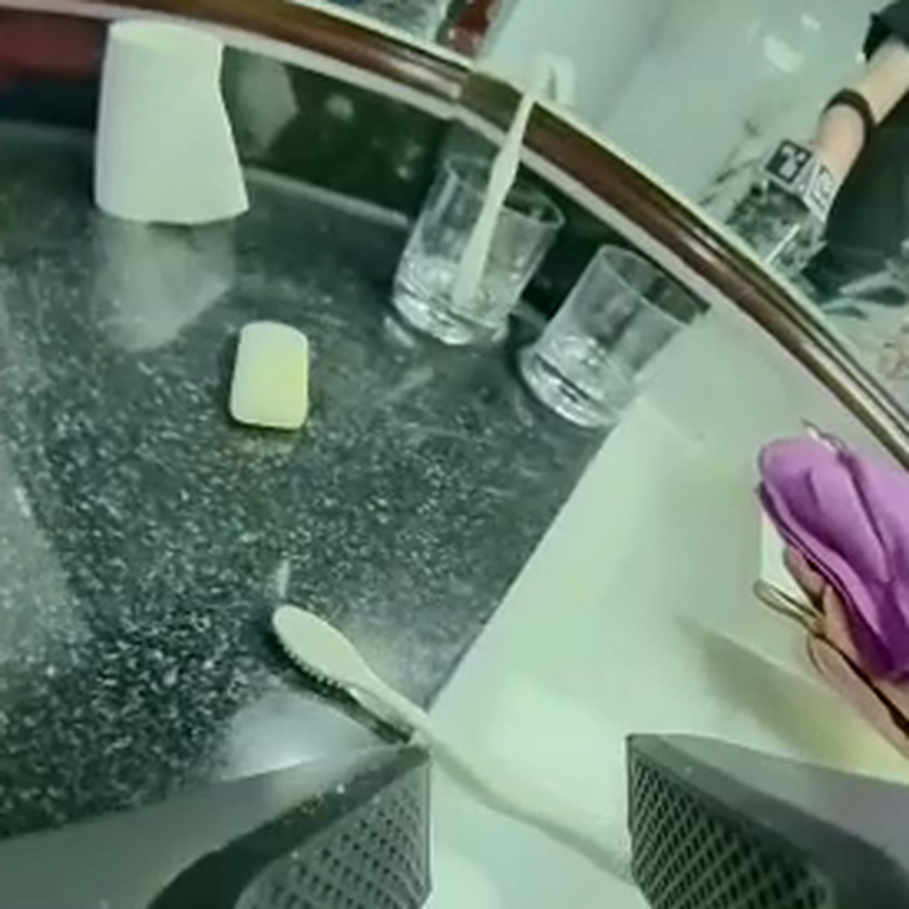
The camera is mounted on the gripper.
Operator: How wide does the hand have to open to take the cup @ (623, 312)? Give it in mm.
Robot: 58
